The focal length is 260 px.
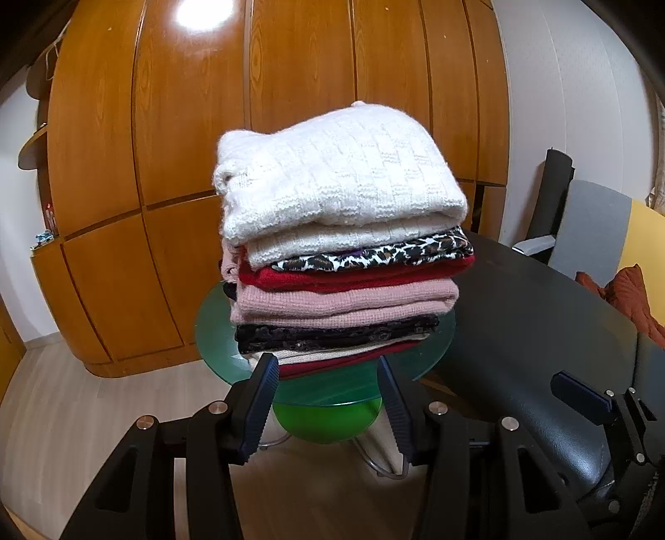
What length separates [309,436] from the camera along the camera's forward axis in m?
0.512

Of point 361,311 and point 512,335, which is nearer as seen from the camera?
point 361,311

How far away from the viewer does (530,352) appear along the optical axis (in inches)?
11.02

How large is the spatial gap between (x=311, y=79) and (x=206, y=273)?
0.781 metres

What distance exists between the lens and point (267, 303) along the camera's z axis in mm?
217

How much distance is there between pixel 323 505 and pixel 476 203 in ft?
4.911

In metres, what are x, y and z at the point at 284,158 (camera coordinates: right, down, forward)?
(-0.038, -0.119, 0.207)

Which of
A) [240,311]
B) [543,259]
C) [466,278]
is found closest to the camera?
[240,311]

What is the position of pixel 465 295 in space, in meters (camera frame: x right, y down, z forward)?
(0.263, 0.011, 0.429)

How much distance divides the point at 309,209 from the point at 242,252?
0.092 m

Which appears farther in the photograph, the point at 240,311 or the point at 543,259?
the point at 543,259

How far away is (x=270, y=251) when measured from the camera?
0.644 feet

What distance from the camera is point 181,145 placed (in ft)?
1.993

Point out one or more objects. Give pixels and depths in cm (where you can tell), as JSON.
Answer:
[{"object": "small round green glass bench", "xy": [437, 352]}, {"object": "white knit sweater", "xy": [332, 174], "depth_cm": 18.1}]

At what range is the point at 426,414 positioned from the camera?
0.229 feet

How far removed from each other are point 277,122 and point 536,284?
34.39 inches

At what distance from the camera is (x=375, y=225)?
0.686ft

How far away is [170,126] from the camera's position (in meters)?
0.560
